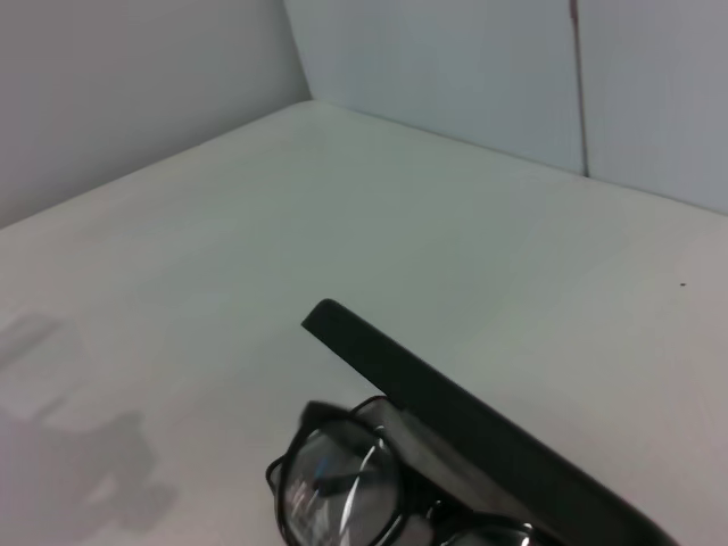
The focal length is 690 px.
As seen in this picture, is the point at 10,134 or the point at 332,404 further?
the point at 10,134

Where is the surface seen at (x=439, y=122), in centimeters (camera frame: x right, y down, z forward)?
(6.0, -13.7, 61.4)

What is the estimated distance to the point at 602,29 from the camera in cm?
42.4

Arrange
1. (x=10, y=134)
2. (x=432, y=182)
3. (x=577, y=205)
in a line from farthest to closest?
(x=10, y=134) > (x=432, y=182) > (x=577, y=205)

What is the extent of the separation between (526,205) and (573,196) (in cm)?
3.3

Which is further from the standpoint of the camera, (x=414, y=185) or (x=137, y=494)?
(x=414, y=185)

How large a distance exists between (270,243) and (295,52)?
1.194 ft

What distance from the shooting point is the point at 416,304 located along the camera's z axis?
0.42 m

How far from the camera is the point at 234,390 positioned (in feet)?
1.27

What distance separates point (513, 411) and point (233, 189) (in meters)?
0.39

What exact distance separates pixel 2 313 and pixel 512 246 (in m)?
0.38

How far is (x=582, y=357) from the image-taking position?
0.35 meters

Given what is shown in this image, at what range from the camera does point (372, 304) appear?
429mm

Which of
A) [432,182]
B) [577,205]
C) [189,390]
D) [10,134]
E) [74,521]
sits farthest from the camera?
[10,134]

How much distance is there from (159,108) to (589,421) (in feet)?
1.93

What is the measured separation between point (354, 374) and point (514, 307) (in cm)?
10.0

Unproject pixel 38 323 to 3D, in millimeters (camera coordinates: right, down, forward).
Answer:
(-241, 35, 502)

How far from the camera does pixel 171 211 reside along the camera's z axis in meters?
0.63

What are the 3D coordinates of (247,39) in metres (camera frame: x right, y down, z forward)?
(-0.138, -0.262, 0.769)

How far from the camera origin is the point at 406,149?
2.036ft

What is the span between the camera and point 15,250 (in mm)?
626

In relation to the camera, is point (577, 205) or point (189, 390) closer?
point (189, 390)

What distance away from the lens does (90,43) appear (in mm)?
681
